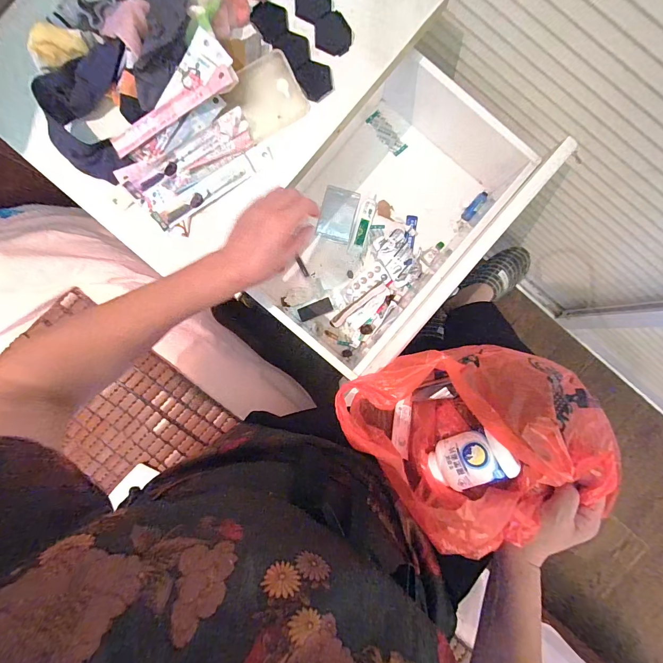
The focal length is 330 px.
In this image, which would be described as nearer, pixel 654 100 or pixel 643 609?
pixel 654 100

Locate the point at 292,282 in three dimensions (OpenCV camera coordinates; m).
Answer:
(-0.075, -0.095, 0.626)

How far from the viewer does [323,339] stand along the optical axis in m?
0.632

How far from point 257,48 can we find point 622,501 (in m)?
1.518

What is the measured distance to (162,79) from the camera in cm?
39.5

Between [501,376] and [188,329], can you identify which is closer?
[501,376]

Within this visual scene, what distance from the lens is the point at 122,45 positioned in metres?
0.396

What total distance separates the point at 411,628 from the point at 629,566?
1313 millimetres

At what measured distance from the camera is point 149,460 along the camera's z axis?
52.4 cm

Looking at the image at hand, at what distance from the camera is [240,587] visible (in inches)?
7.06

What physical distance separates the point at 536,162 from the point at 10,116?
0.767 metres

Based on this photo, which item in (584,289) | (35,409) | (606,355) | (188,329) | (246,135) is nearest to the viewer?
(35,409)

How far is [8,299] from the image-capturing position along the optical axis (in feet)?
1.610

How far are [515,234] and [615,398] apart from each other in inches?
24.50

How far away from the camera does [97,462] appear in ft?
1.715

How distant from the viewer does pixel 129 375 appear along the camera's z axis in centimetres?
52.0

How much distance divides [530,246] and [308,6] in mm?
753

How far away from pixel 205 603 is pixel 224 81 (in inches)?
19.75

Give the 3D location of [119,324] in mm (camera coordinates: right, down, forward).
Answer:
(-213, -7, 327)

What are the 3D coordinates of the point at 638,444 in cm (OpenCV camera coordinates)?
(97.2, 35.7, 102.8)

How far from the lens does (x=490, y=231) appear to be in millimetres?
488

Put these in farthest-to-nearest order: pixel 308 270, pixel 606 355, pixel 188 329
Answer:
pixel 606 355 → pixel 308 270 → pixel 188 329

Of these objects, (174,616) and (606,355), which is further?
(606,355)
